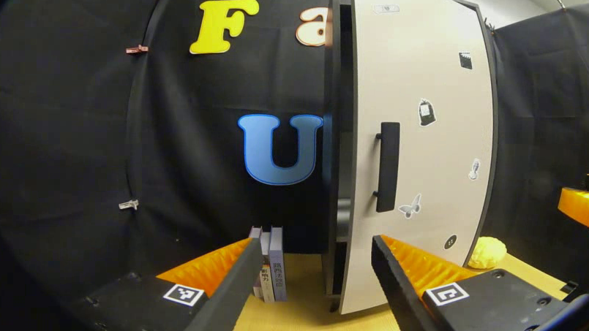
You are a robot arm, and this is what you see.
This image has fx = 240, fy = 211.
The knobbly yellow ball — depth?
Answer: That's 57.9cm.
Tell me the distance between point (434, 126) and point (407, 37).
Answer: My estimate is 18.9cm.
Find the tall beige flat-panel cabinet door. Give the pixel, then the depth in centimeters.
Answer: (416, 141), 35.7cm
